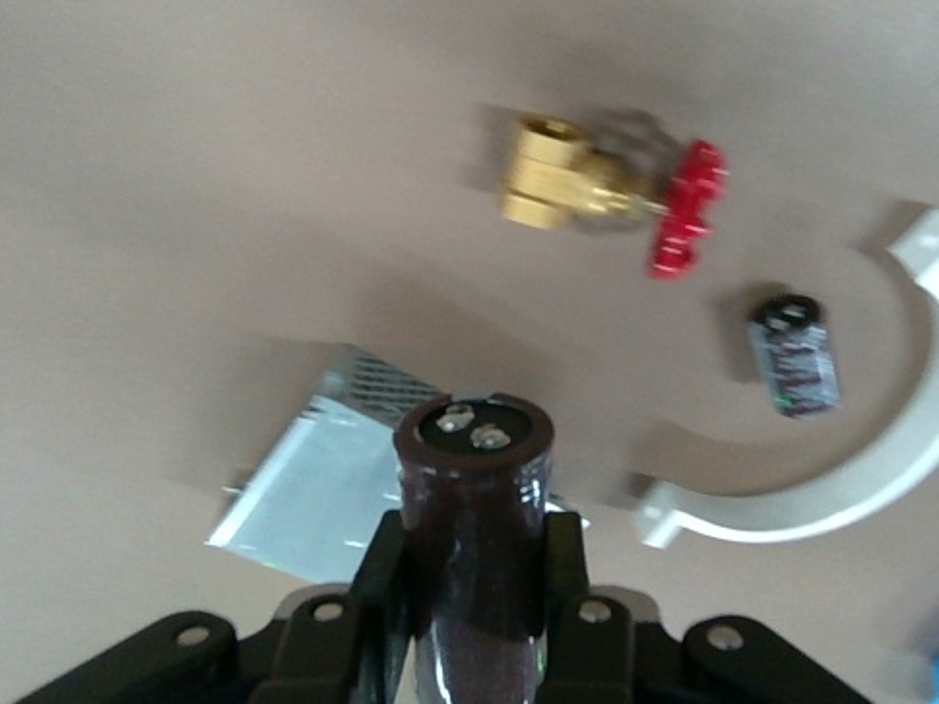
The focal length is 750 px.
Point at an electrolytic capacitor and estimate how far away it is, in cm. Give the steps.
Location: (476, 561)
Endpoints: (410, 563), (544, 563)
Size in the image = 544 − 410 = 134 px
Actual size ≈ 2.5 cm
Depth = focal length × actual size ÷ size in the image = 750 × 2.5 ÷ 134 = 14.0 cm
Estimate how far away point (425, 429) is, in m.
0.139
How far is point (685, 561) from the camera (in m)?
0.410
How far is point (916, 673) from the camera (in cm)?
48.9
